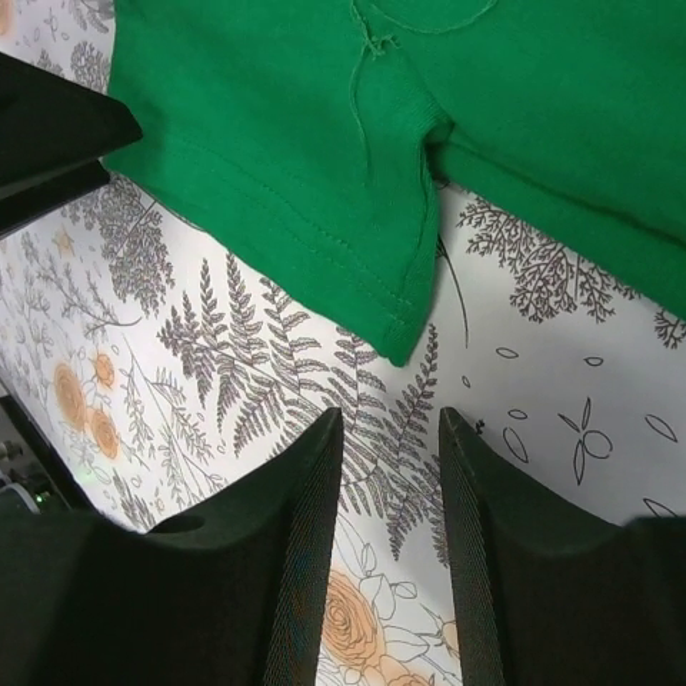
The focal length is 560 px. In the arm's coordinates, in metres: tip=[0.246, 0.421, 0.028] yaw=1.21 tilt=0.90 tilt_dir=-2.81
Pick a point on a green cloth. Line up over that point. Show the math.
Green cloth: at (666, 135)
Spot straight below the gripper: (416, 410)
Error right in the picture ≈ 0.065 m
Error up in the picture ≈ 0.065 m
Picture right, in the arm's axes = (cos(yaw), sin(yaw)) = (cos(1.21), sin(1.21)) = (0.353, 0.936)
Picture up, in the arm's axes = (-sin(yaw), cos(yaw)) = (-0.936, 0.353)
Move = error right · picture right + error up · picture up = 0.065 · (0.353, 0.936) + 0.065 · (-0.936, 0.353) = (-0.038, 0.084) m
Target = tip + move = (0.246, 0.421) + (-0.038, 0.084) = (0.208, 0.505) m
Distance to move = √((-0.038)² + 0.084²) = 0.092 m
Lined up already (within 0.02 m)? 0.092 ≥ 0.02, so no
